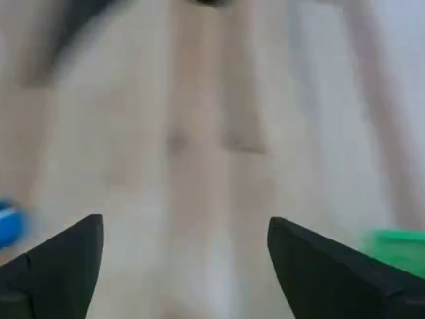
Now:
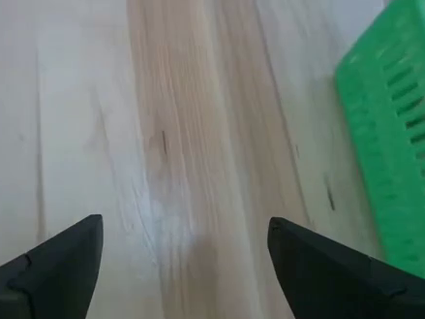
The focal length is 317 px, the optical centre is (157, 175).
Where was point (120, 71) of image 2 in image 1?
[140, 261]
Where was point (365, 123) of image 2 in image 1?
out of view
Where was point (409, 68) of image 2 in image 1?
hidden
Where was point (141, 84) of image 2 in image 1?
[154, 273]
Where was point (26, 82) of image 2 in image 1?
hidden
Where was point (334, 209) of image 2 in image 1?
out of view
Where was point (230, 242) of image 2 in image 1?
out of view
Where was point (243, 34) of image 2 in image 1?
[243, 231]
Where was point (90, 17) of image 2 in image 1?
[125, 216]
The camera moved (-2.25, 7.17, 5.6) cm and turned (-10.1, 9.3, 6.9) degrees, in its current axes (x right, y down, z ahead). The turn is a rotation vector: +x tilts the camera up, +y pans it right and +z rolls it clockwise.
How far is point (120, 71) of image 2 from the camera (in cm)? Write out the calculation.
In image 1: (140, 261)
Lens distortion: small
Without the rotation = (140, 261) rotated by (10.1, -9.3, -6.9) degrees = (96, 209)
Parallax in y = 209 - 71 = 138 px
Pixels from centre = 209 - 175 = 34 px
Depth = (focal length * move down - pixels from centre * move ahead) / parallax = (317 * 7.17 - 34 * 5.6) / 138 = (2272.89 - 190.4) / 138 = 2082.49 / 138 = 15.1 cm
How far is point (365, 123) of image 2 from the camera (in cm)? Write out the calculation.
In image 1: out of view, so can't triangulate
Estimated depth: about 15.8 cm
